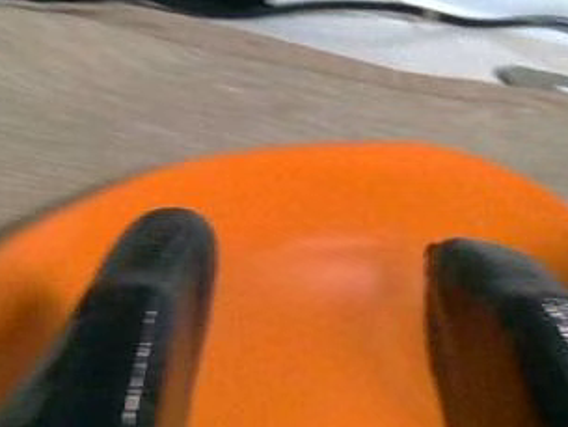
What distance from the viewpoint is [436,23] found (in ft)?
1.538

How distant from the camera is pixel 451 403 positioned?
3.58 inches

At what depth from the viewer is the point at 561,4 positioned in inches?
19.70

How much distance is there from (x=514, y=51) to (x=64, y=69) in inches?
11.42

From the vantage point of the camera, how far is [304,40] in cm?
40.5

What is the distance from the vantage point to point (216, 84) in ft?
1.079

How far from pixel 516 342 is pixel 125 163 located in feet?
0.704

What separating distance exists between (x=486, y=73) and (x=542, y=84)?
31mm

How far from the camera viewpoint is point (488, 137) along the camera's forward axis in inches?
14.22

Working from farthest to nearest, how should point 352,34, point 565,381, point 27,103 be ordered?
1. point 352,34
2. point 27,103
3. point 565,381

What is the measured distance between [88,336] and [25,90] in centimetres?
23.3

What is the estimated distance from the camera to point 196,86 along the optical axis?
0.323 metres

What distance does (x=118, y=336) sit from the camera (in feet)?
0.227

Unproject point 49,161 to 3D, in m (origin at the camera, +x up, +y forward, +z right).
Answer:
(0.018, 0.258, -0.081)

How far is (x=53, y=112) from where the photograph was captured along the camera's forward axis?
0.914 ft

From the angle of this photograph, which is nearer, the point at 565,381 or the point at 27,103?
the point at 565,381

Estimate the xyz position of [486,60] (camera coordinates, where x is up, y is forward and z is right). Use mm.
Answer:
(90, 449, 119)

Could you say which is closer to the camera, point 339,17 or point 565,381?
point 565,381

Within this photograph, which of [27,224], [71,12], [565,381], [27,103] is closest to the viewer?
[565,381]

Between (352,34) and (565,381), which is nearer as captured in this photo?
(565,381)

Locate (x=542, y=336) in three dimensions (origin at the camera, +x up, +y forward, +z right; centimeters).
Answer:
(-1.1, 7.2, 2.4)

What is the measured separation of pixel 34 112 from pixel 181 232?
201 millimetres

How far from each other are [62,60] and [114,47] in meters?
0.028
